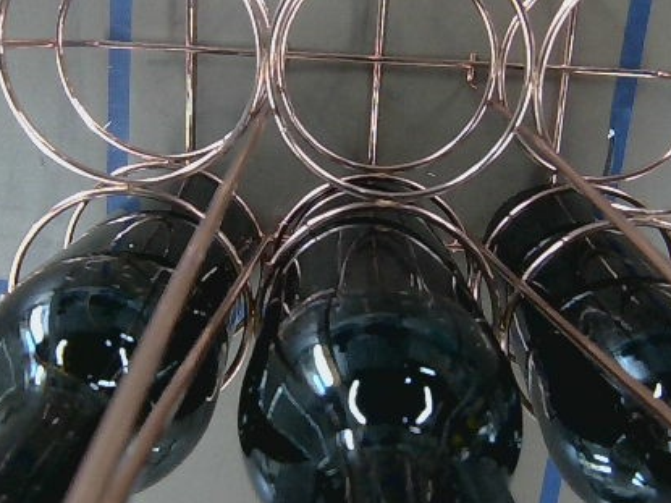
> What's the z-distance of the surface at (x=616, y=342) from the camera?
About 22.0 centimeters.
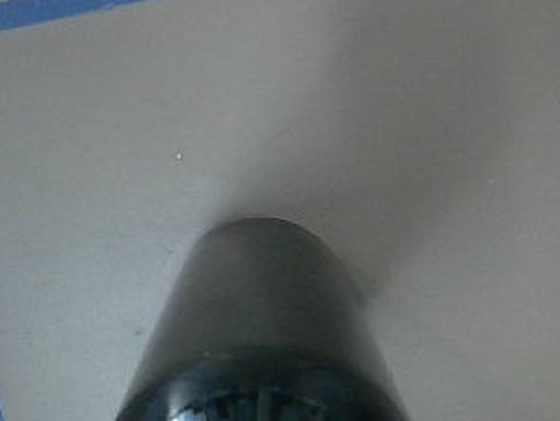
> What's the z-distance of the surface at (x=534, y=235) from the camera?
About 32.5 centimeters.
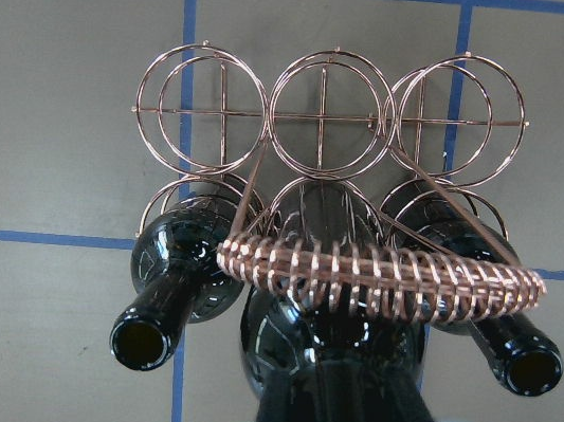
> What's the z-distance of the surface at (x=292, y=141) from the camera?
About 44.2 centimeters.
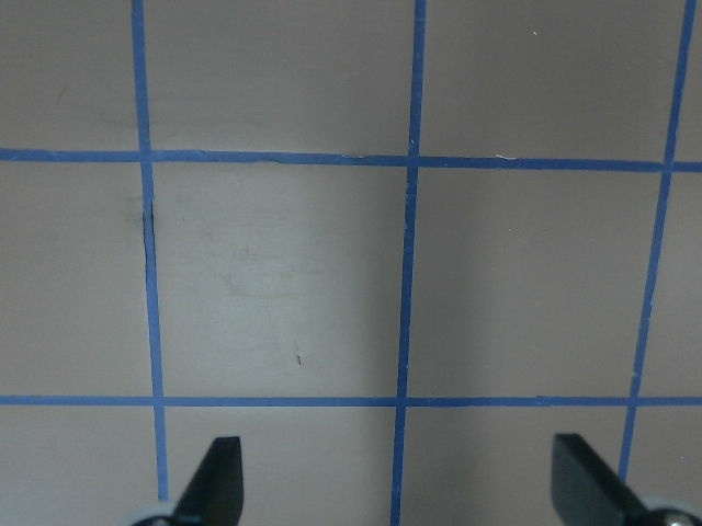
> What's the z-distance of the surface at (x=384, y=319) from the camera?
About 49.4 centimeters.
